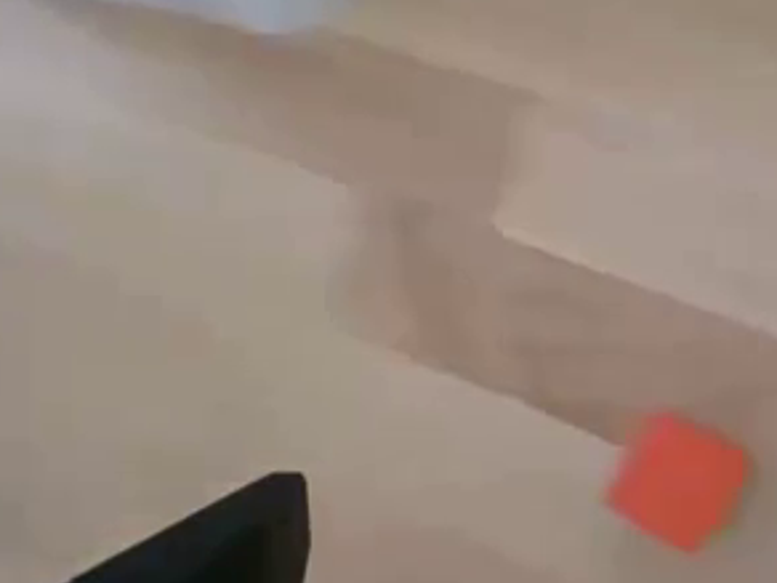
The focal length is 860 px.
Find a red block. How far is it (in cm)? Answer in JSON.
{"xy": [677, 477], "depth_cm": 25.8}
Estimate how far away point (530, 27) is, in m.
0.286
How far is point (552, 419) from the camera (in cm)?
27.4
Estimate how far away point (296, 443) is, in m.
0.307
